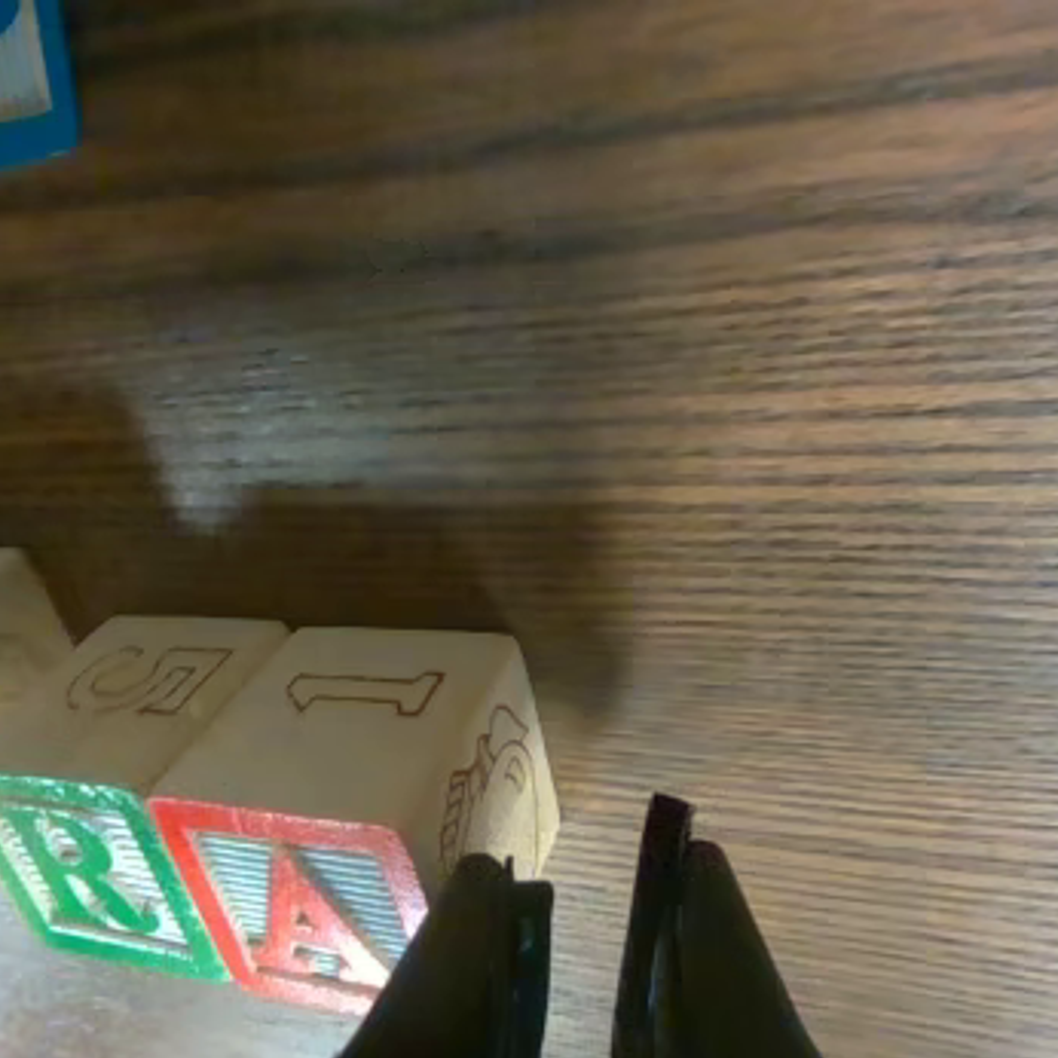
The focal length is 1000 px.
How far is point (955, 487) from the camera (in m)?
0.086
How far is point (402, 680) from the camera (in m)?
0.108
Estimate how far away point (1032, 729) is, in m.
0.096
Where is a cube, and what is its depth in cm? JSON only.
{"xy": [56, 778], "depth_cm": 10.5}
